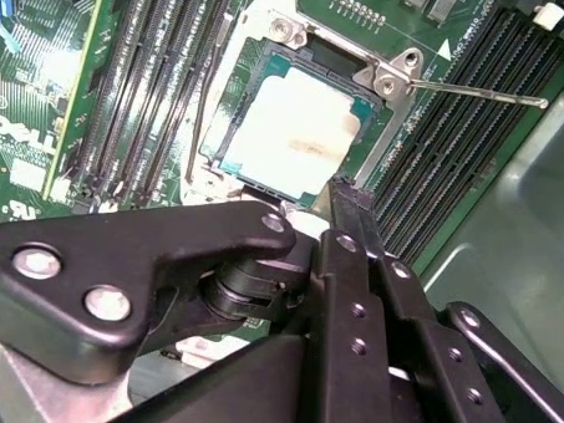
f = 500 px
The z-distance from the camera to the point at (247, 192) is 0.215 meters.
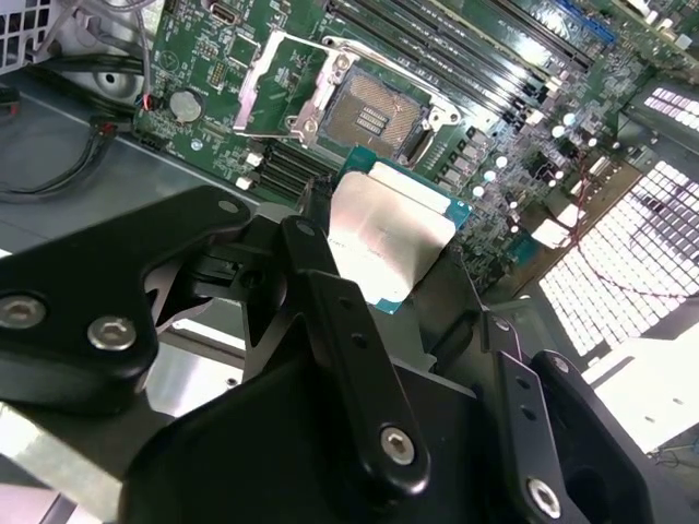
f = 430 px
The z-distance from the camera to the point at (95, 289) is 0.068 meters.
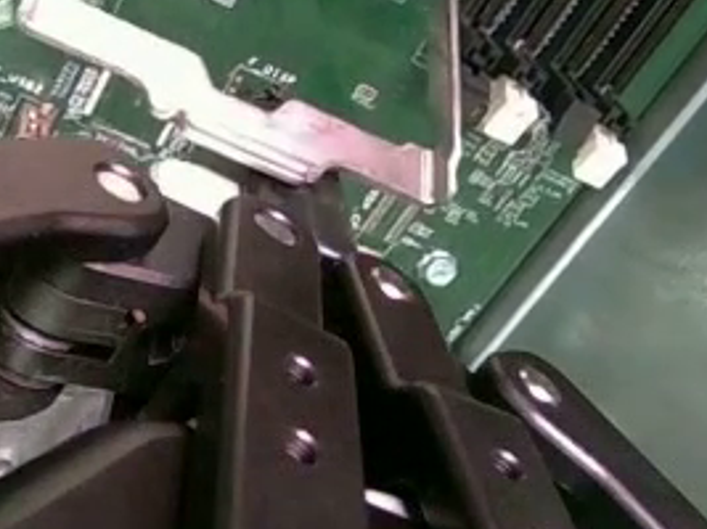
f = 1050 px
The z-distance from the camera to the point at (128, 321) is 0.116 meters.
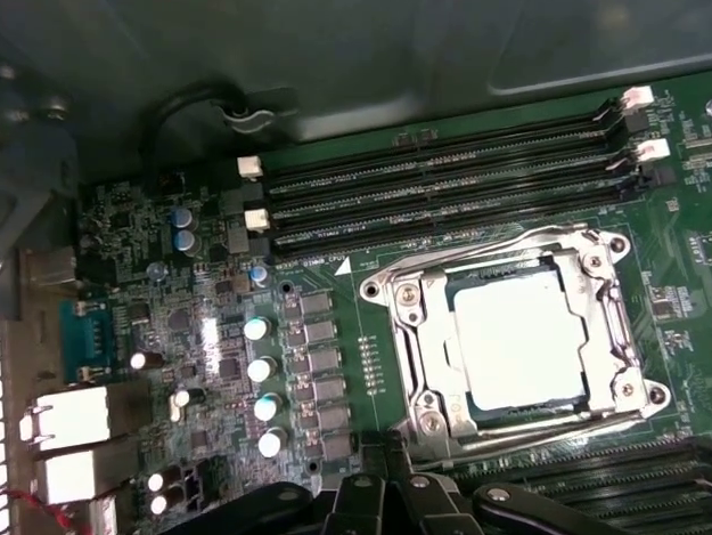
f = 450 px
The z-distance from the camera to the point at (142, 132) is 0.157 meters.
